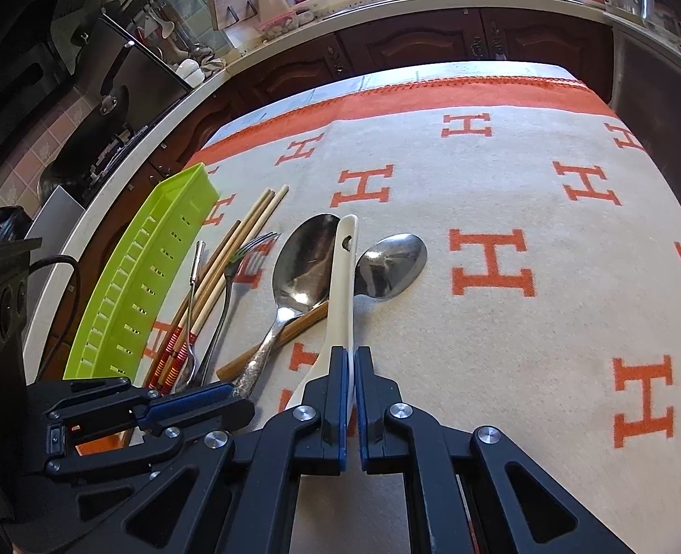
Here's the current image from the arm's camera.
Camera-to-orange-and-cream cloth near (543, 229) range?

15.0 centimeters

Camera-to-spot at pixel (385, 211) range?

20.9 centimeters

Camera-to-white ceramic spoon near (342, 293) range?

13.4 centimeters

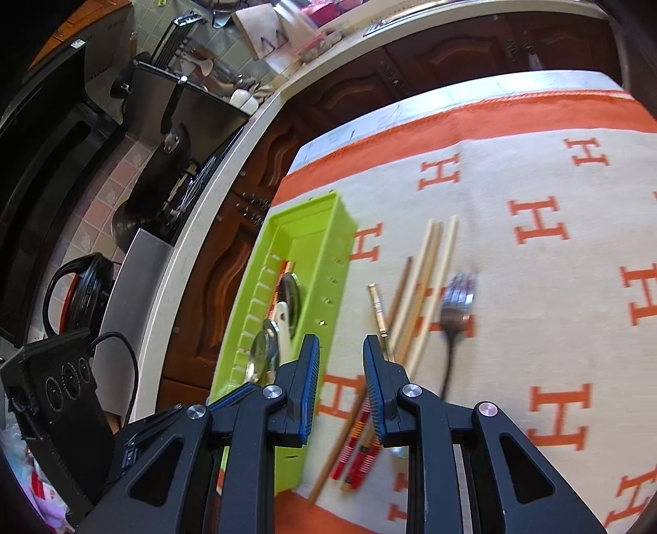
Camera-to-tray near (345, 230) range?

28.4 centimeters

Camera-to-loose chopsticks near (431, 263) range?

22.1 centimeters

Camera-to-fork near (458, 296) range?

18.8 centimeters

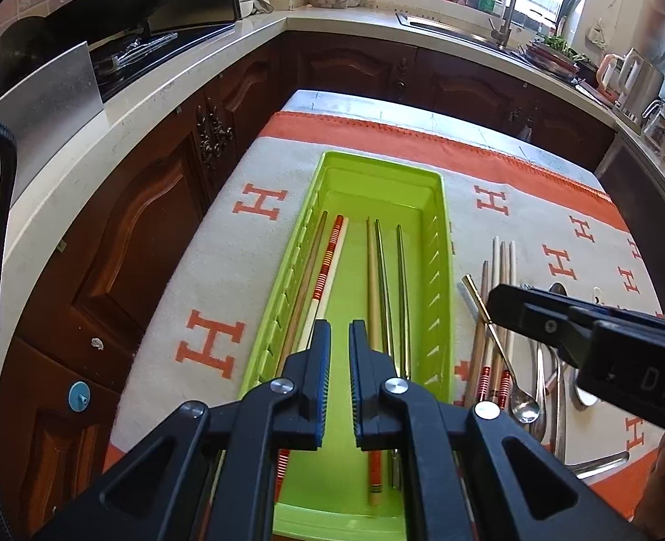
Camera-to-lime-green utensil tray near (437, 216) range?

25.4 centimeters

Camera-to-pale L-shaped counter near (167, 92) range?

27.1 centimeters

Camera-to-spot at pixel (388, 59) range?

63.7 centimeters

